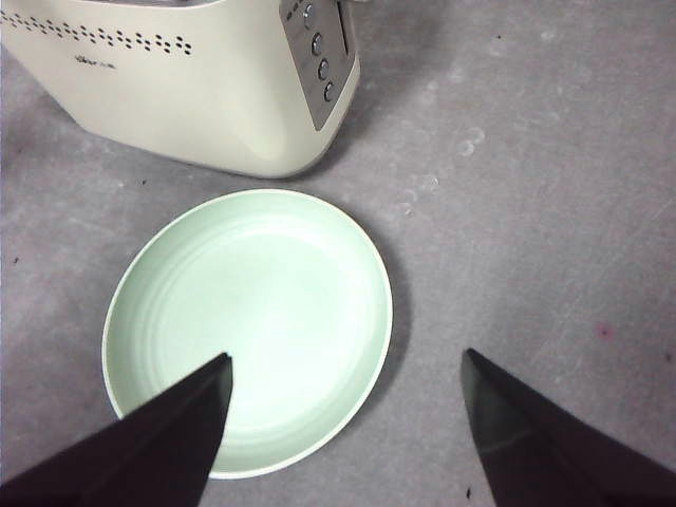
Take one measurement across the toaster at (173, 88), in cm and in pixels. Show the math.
Real span ~ 24.4 cm
Edges: (45, 88), (355, 88)
Span in pixels = 355 - 45 = 310 px
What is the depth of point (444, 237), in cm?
35.5
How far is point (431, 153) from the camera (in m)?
0.389
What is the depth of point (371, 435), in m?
0.301
